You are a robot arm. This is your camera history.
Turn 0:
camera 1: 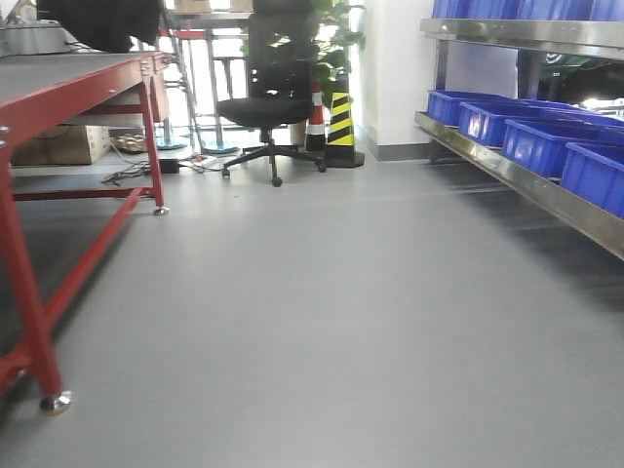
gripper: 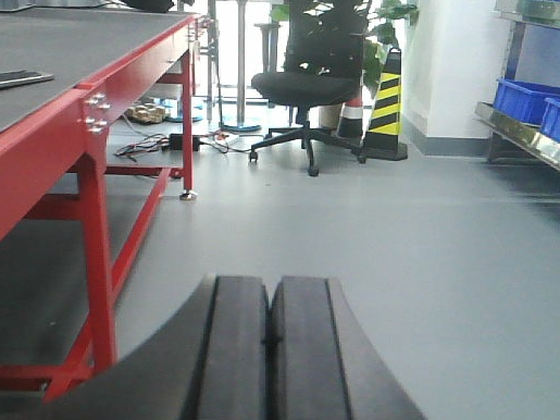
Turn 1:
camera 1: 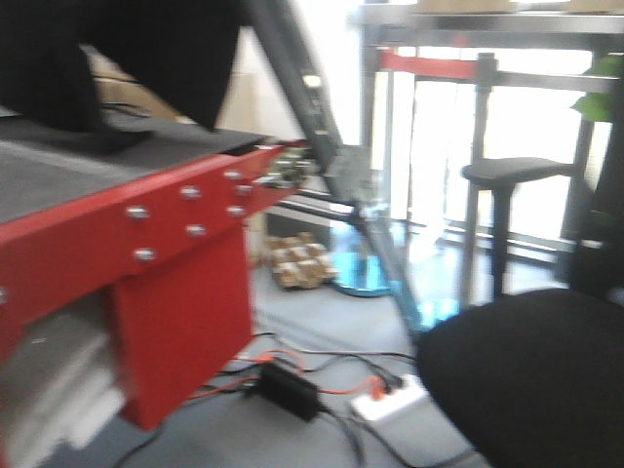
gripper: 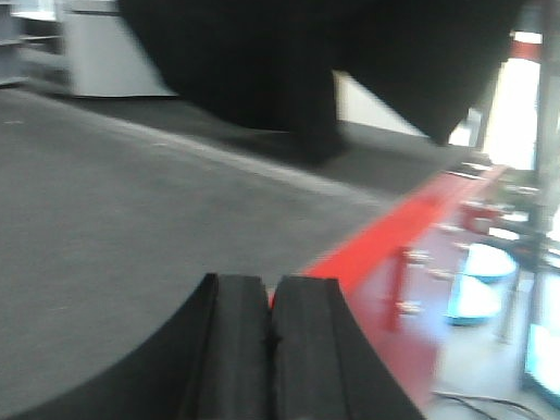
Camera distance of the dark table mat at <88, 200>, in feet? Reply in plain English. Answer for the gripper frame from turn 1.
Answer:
The estimated depth of the dark table mat at <88, 200> from the camera is 1.8 ft.
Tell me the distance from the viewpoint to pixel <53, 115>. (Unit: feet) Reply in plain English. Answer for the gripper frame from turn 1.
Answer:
Looking through the camera, pixel <53, 115> is about 2.8 ft away.
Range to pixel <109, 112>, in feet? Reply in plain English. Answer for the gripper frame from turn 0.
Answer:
The range from the camera to pixel <109, 112> is 3.4 ft.
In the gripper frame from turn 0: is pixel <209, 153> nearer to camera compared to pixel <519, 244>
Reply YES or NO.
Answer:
NO
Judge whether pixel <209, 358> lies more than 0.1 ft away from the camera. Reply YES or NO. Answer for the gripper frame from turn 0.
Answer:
YES
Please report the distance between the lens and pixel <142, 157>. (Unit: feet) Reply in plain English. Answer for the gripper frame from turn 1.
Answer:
The camera depth at pixel <142, 157> is 2.3 ft.
